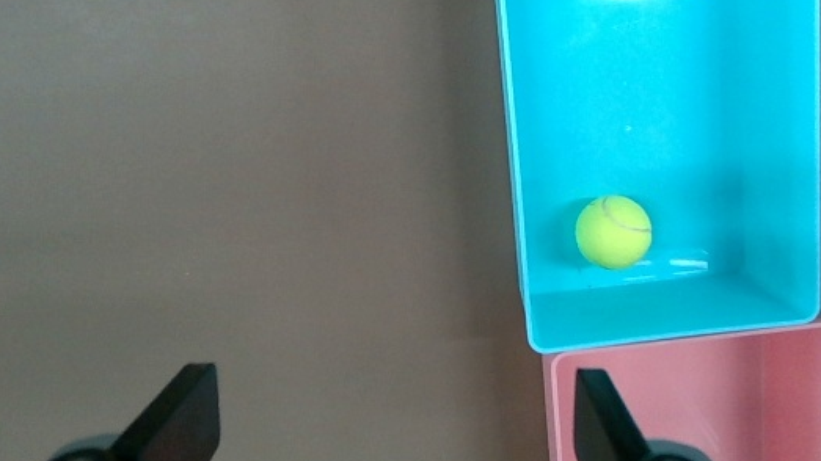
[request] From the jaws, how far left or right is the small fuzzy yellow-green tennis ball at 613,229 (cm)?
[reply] 16.4 to the right
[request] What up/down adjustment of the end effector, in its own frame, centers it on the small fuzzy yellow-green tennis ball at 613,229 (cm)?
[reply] 4.3 down
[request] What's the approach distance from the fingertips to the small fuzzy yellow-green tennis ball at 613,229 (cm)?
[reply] 36.5
